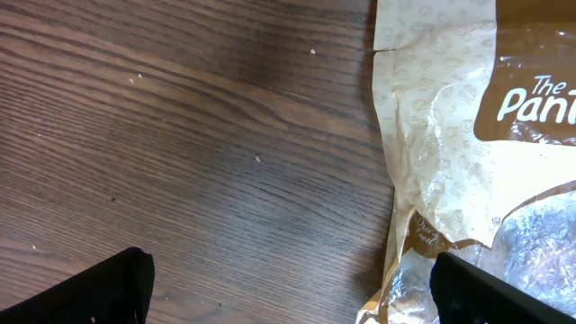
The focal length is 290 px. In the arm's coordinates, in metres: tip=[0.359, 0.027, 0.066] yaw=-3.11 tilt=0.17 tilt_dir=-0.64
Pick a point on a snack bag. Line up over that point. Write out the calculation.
Snack bag: at (474, 85)
Going straight down, the gripper lands at: (305, 178)
Error right in the picture: about 0.066 m
Error up in the picture: about 0.055 m
Picture right, in the arm's axes = (cos(yaw), sin(yaw)) = (cos(-3.11), sin(-3.11)) = (-1.000, -0.032)
Picture up, in the arm's axes = (-sin(yaw), cos(yaw)) = (0.032, -1.000)
Move = error right * picture right + error up * picture up = 0.066 * (-1.000, -0.032) + 0.055 * (0.032, -1.000) = (-0.064, -0.057) m
Goal = tip + move = (0.359, 0.027) + (-0.064, -0.057) = (0.295, -0.030) m
Length of the move = sqrt((-0.064)^2 + (-0.057)^2) = 0.086 m
Lined up already (within 0.02 m)? 0.086 >= 0.02, so no
